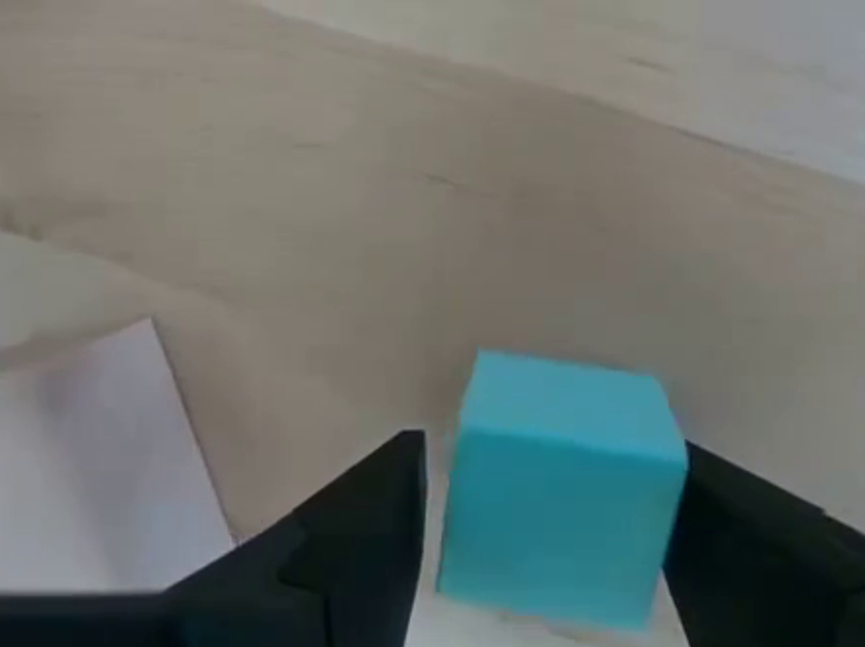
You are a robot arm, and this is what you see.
Looking at the image, how far left or right of the fingertips is the pale tan block at pixel column 48, row 461? left by 7.9 cm
How far is the fingertip position from the teal block at pixel column 556, row 485? 2.4 cm
